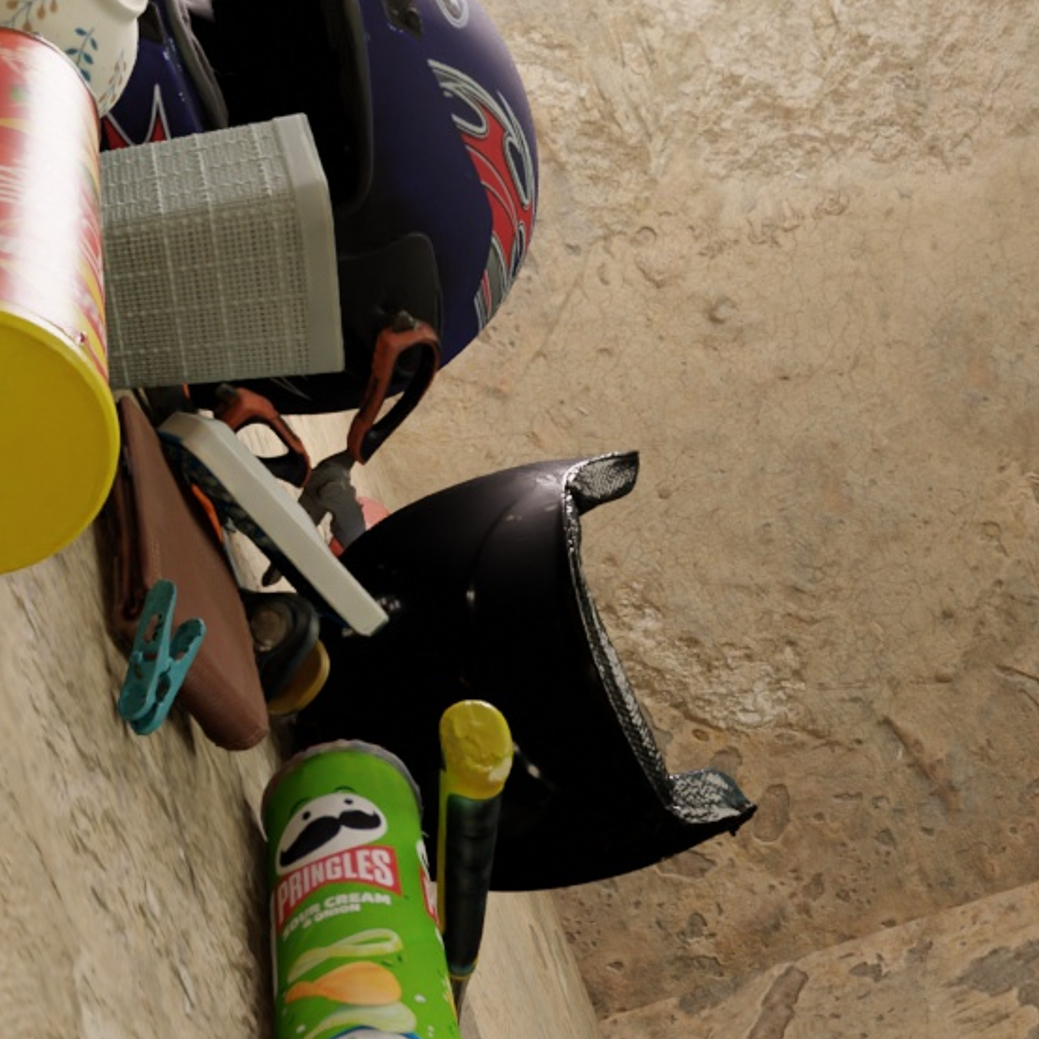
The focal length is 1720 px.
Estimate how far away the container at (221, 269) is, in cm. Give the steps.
Edges: (226, 127), (224, 382)
Real span ≈ 11.0 cm
Span in pixels = √((226 - 224)² + (382 - 127)²) = 255 px
Depth = focal length · real span / span in pixels = 1720 · 11.0 / 255 = 74.2 cm
